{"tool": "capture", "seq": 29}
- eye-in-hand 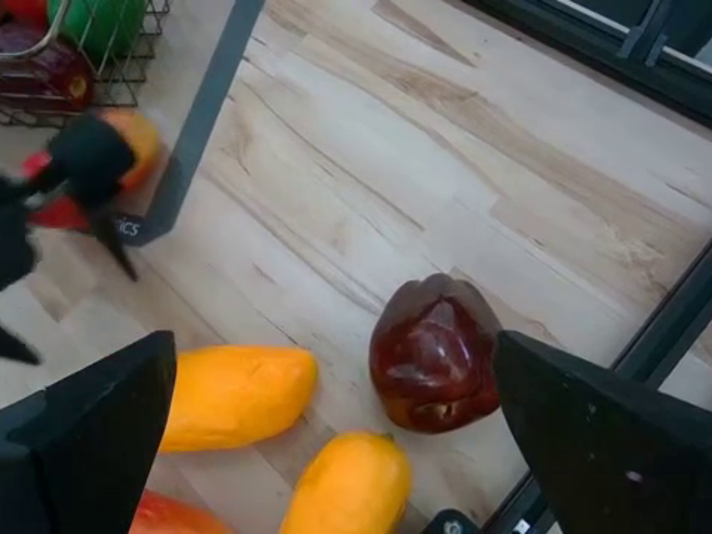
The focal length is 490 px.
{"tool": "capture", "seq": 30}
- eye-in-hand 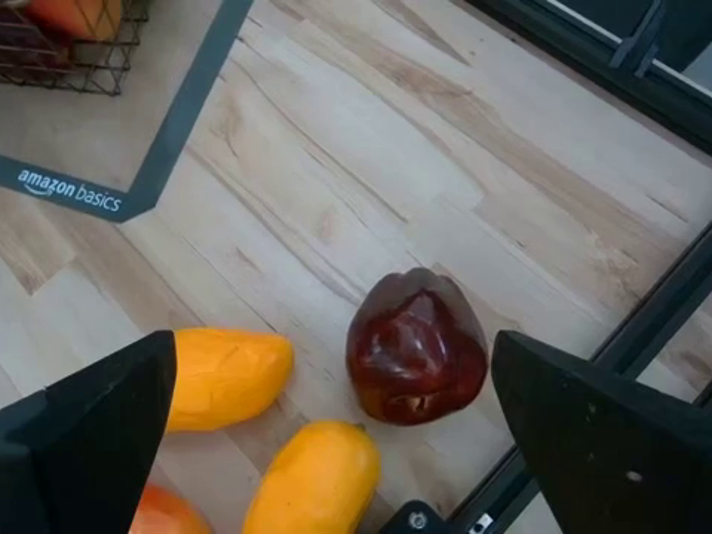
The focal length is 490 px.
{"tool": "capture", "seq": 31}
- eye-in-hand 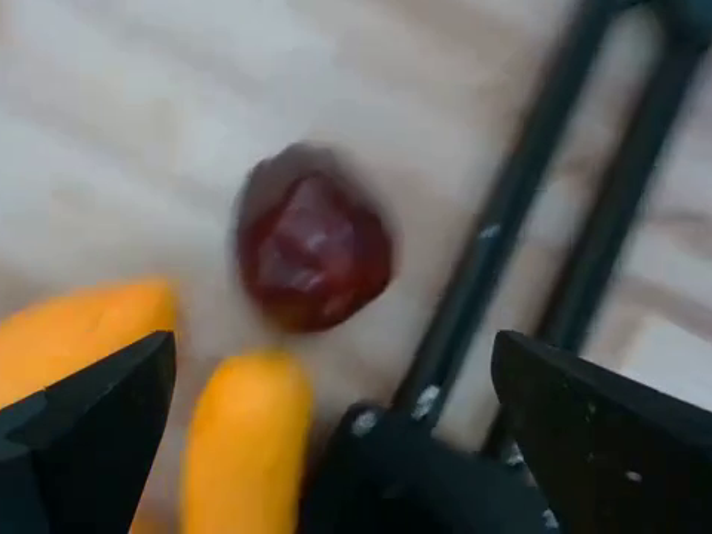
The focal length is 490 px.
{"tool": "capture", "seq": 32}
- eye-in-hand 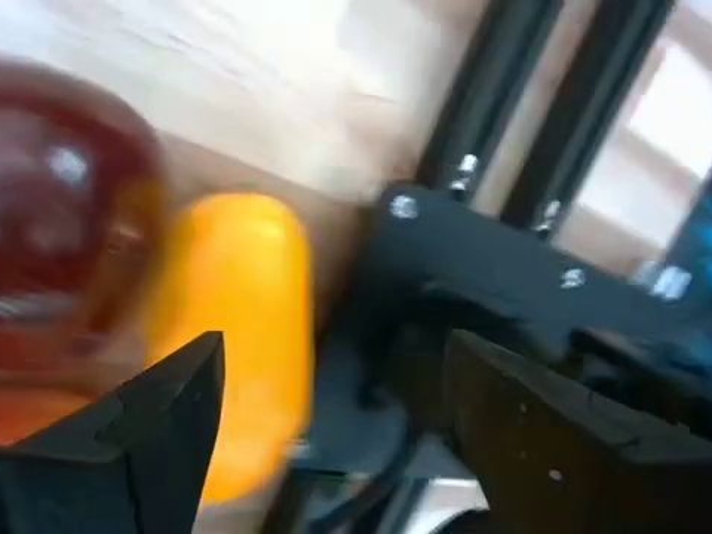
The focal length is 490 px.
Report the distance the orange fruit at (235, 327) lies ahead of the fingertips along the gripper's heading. 3.7 cm
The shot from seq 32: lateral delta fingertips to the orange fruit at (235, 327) left by 2.7 cm
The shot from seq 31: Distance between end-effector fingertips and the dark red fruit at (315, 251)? 8.7 cm
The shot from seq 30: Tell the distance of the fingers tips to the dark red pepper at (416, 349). 13.9 cm
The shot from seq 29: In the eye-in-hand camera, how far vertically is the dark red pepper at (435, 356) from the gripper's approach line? down by 6.7 cm
